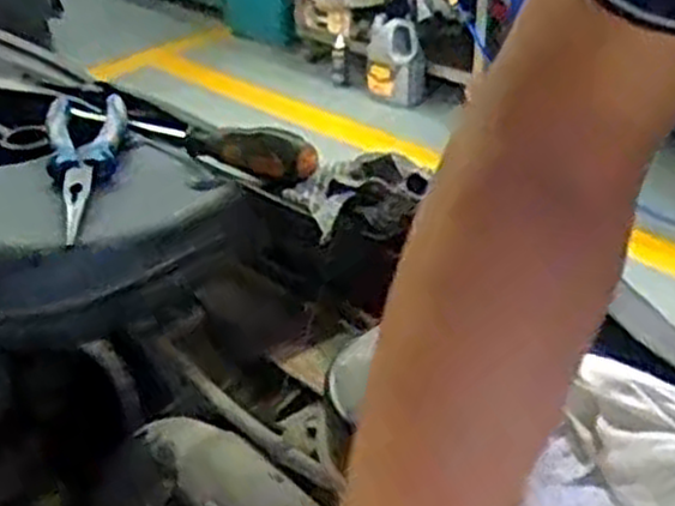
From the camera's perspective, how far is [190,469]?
524 mm

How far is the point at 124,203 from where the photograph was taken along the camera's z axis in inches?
23.91

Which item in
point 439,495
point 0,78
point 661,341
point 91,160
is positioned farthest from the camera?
point 0,78

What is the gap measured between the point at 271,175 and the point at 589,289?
28.4 cm

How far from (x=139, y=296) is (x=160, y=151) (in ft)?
0.423

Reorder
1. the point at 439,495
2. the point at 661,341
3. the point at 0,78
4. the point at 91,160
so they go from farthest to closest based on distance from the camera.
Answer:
the point at 0,78, the point at 91,160, the point at 661,341, the point at 439,495

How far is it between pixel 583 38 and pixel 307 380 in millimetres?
291

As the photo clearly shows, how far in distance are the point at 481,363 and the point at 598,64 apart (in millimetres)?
124

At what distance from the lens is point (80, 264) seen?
56.2 centimetres

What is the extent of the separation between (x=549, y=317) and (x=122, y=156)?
368 millimetres

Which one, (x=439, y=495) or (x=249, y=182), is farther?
(x=249, y=182)

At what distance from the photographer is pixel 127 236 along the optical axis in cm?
58.6

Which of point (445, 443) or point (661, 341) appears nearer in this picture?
point (445, 443)

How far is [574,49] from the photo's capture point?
0.378 metres

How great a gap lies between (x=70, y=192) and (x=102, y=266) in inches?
2.58

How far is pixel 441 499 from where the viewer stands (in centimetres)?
37.4

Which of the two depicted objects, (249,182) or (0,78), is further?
(0,78)

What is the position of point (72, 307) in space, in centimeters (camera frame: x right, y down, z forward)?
(-16.1, 3.3, 56.5)

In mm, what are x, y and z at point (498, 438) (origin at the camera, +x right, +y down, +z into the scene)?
(62, 72, 380)

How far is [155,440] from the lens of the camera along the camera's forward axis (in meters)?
0.551

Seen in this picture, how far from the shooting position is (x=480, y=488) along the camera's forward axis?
37.6 centimetres

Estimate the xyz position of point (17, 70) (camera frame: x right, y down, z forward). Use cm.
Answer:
(-29.9, -17.0, 86.0)

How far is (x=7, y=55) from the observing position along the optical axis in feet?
2.852
